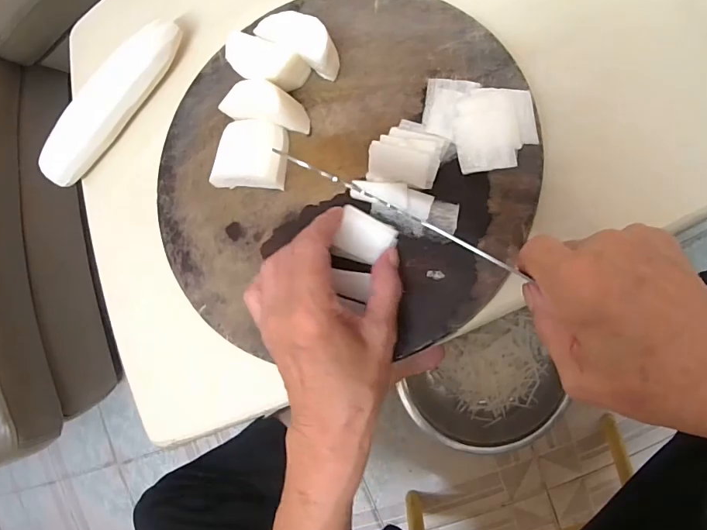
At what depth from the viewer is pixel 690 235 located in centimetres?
67.4

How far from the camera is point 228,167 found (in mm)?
341

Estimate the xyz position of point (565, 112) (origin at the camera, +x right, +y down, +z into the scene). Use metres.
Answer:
(0.163, -0.121, 0.333)

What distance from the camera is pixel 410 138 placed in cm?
31.1

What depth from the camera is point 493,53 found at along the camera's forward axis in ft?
1.03

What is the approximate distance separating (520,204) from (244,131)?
0.670ft

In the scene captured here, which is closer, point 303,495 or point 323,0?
point 303,495

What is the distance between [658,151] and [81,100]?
53.6 centimetres

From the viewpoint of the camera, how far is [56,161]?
434mm

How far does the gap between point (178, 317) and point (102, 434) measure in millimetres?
859

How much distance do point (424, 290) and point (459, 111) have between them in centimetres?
12.2

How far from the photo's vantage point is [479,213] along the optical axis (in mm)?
305

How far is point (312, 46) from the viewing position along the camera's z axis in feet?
1.02

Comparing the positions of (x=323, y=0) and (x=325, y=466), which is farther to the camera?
(x=323, y=0)

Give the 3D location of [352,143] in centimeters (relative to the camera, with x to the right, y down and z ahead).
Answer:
(-0.1, -8.8, 33.8)

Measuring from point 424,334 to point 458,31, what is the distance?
22.6 centimetres

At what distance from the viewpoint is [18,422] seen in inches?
25.32

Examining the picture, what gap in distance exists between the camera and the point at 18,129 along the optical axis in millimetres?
926

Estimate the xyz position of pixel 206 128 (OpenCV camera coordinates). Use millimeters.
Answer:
(-126, -117, 383)

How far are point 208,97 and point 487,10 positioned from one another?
0.25m
